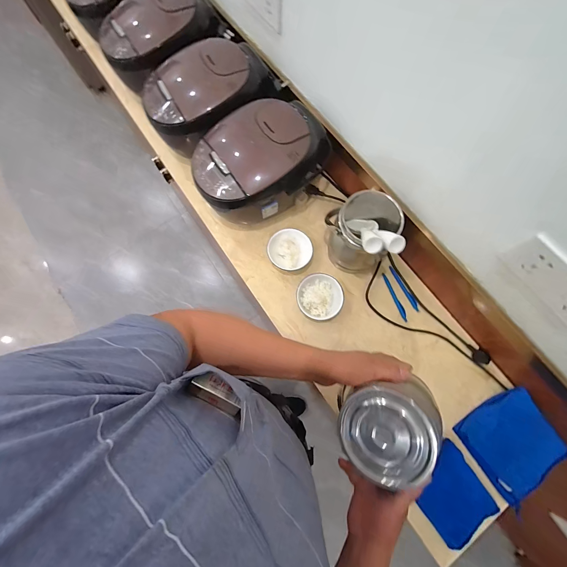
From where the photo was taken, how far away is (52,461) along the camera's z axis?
0.483ft

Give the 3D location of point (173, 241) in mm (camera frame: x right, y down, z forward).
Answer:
(-646, -248, 1571)

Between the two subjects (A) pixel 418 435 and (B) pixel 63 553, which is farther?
(A) pixel 418 435

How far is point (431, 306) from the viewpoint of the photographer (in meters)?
0.684

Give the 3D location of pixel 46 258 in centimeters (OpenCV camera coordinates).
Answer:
(-131.8, -13.7, 149.2)

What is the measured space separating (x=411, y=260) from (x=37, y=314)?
193.0cm

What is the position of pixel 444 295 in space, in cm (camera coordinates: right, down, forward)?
(40.5, 2.9, 67.4)

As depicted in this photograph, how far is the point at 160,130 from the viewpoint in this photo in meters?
0.702

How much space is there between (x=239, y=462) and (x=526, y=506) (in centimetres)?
156.4

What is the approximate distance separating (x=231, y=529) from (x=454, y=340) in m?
0.662

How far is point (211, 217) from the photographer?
29.90 inches

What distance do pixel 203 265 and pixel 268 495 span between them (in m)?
1.412

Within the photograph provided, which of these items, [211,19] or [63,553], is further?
[211,19]

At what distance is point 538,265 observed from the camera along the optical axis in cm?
43.3

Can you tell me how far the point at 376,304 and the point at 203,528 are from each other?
60.4 cm

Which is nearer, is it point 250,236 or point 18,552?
point 18,552

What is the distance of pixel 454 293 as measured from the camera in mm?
664

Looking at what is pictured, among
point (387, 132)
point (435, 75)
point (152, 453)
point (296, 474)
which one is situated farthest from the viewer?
point (387, 132)

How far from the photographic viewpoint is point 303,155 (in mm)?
592

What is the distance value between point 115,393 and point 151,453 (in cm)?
4.9

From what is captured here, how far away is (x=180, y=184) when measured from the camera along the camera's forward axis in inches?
32.00

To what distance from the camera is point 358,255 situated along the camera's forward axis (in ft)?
2.105

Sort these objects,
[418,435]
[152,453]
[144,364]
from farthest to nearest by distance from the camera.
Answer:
[418,435], [144,364], [152,453]
